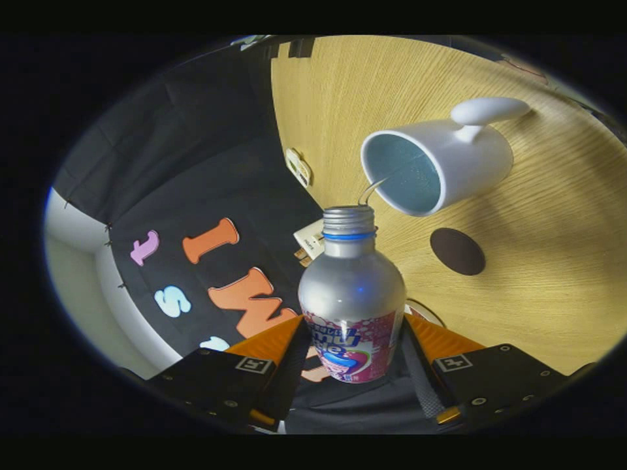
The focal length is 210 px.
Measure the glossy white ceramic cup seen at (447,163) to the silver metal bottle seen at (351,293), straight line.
8.3 cm.
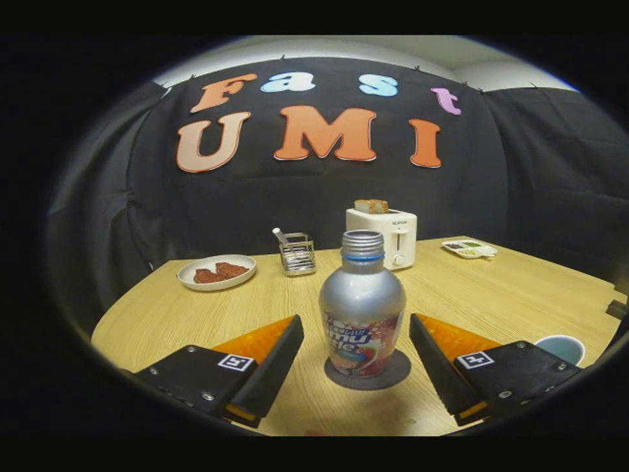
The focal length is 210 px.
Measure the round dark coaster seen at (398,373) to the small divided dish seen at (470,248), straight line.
51.8 cm.
